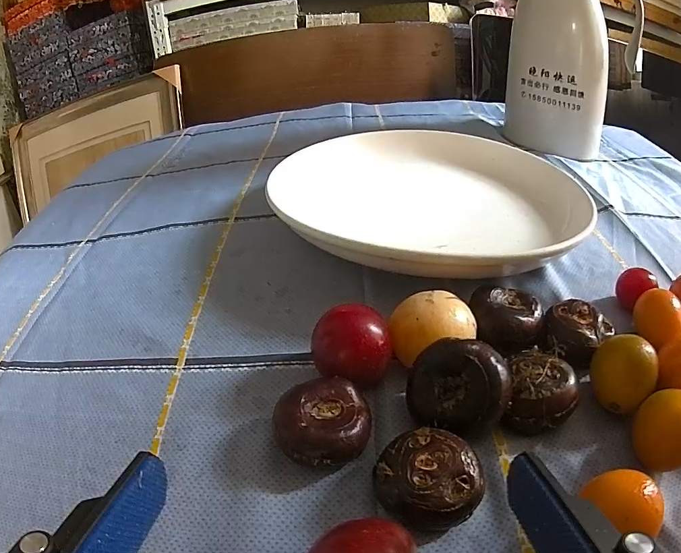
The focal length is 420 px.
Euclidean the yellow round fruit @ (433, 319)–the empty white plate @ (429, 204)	169 millimetres
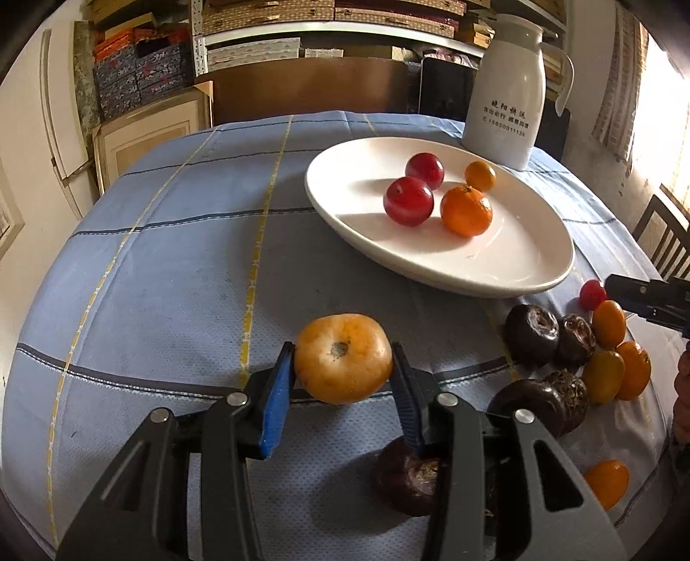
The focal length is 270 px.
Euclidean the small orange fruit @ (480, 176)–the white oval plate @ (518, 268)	124 millimetres
